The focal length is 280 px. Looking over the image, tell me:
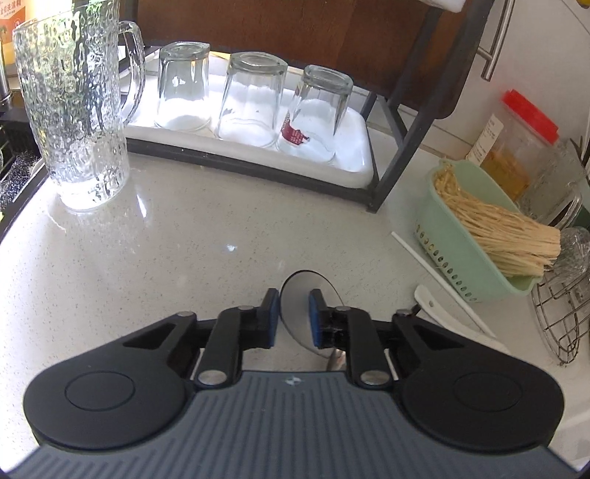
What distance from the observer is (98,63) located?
0.12m

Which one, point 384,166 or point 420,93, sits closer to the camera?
point 420,93

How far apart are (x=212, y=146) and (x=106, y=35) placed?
0.463ft

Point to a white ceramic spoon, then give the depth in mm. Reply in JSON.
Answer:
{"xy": [442, 313], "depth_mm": 203}

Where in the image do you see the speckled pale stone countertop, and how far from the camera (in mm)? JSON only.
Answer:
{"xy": [184, 240], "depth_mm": 193}

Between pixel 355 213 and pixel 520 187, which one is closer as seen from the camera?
pixel 355 213

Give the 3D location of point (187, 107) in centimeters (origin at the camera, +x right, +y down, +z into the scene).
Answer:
(-11.7, -13.7, 26.4)

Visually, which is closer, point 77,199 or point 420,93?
point 77,199

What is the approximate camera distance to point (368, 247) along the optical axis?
232mm

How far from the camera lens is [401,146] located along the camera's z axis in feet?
0.69

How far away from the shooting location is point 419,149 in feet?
1.25

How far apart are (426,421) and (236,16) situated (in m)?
0.31

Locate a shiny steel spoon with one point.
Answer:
(304, 293)

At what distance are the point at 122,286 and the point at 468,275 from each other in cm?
26.4

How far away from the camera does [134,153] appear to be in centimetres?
23.3

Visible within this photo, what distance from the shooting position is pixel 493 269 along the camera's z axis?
16.5cm

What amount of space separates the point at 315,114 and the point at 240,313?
0.21 meters

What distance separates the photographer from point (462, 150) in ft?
1.19

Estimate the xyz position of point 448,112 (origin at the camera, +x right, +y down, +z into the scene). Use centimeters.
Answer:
(16.8, -13.1, 24.7)

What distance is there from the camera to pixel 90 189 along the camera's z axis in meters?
0.18
